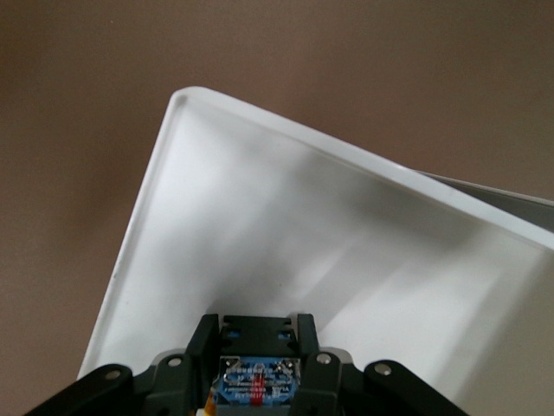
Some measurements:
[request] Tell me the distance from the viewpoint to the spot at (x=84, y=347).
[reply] approximately 0.369 meters
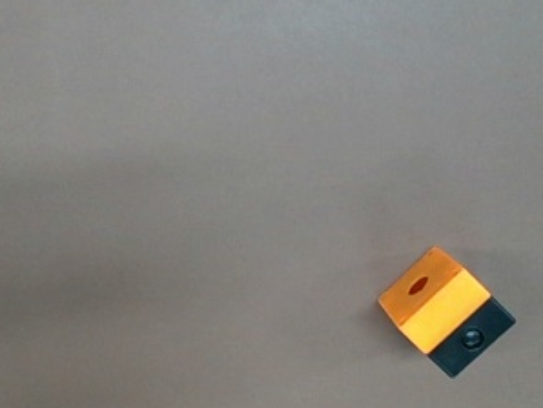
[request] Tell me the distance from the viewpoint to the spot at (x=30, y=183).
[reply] approximately 0.602 meters
